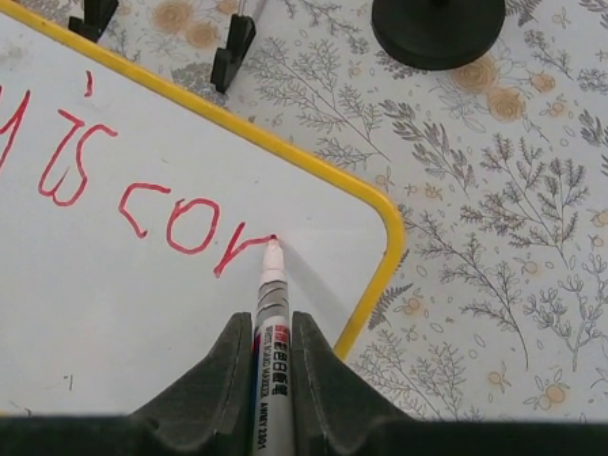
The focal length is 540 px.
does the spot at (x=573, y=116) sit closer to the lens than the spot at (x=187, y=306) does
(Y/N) N
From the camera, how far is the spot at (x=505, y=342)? 0.396 metres
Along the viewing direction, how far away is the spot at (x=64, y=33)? 0.227 metres
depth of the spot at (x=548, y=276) 0.410 metres
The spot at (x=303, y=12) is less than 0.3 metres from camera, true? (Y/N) N
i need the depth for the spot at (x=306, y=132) 0.469 metres
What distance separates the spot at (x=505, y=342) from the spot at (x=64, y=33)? 0.347 metres
